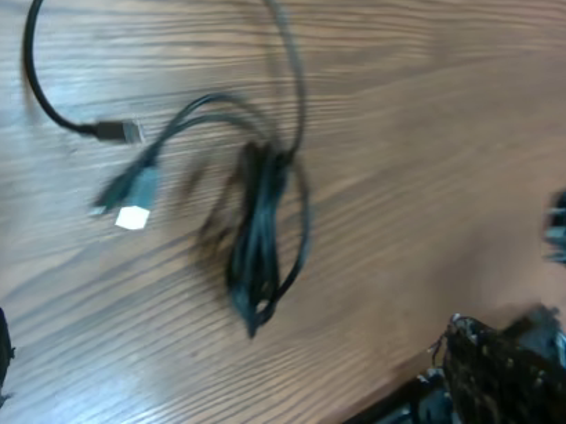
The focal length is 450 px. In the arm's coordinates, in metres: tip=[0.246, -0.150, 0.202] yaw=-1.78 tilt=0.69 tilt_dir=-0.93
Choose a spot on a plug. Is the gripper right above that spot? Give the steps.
Plug: at (133, 214)
Spot straight below the gripper: (70, 240)
Gap right in the image ≈ 0.036 m
Gap up in the image ≈ 0.016 m
Image right, in the arm's axes = (cos(yaw), sin(yaw)) = (cos(-1.78), sin(-1.78)) = (-0.208, -0.978)
Image up, in the arm's axes = (-sin(yaw), cos(yaw)) = (0.978, -0.208)
Move = gap right × image right + gap up × image up = 0.036 × (-0.208, -0.978) + 0.016 × (0.978, -0.208) = (0.008, -0.039) m
Goal = tip + move = (0.246, -0.150) + (0.008, -0.039) = (0.254, -0.189) m
Distance to move = √(0.008² + (-0.039)²) = 0.040 m
Lined up (within 0.02 m)? 0.040 ≥ 0.02, so no
